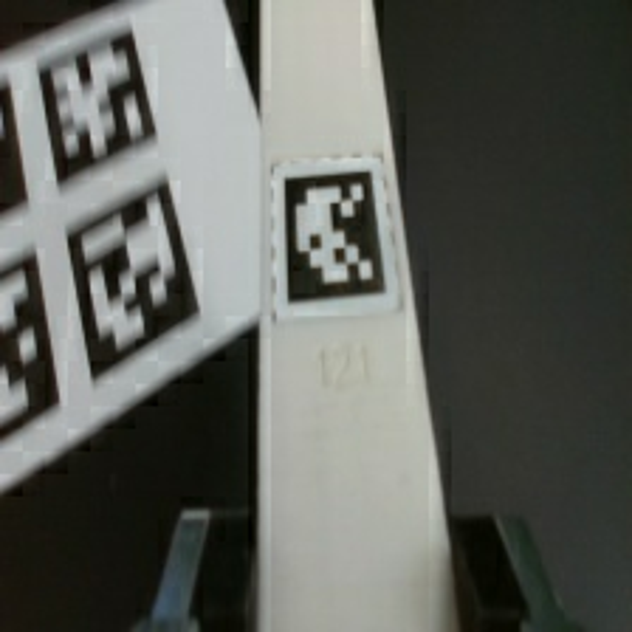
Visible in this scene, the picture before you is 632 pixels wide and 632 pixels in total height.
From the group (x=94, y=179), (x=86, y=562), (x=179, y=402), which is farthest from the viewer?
(x=94, y=179)

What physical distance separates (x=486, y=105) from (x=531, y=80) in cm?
3.4

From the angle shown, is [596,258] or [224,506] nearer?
[224,506]

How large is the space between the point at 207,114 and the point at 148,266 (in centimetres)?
5.9

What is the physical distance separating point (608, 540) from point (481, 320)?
0.080 metres

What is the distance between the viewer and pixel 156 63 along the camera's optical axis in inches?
9.75

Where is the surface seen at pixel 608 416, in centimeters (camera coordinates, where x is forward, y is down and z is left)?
(22.3, 3.0, -14.4)

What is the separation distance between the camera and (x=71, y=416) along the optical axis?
19.5cm

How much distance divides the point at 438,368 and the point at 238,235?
10.7cm

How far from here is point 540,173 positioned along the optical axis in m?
0.258

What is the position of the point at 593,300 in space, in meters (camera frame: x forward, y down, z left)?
(0.240, -0.003, -0.147)

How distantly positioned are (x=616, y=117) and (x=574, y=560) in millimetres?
164

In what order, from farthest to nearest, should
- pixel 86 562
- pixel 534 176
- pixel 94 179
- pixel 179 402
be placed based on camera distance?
pixel 534 176 > pixel 94 179 > pixel 179 402 > pixel 86 562

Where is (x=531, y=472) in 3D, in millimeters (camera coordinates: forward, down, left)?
(211, 43, -100)

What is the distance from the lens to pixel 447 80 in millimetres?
268

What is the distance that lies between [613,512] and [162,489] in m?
0.207

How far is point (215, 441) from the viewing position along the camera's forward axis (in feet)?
0.652

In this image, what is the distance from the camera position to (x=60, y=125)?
231mm

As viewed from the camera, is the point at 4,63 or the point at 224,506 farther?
the point at 4,63

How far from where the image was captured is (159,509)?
18.9 centimetres

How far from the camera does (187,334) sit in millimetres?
210

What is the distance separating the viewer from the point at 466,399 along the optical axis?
0.713 feet
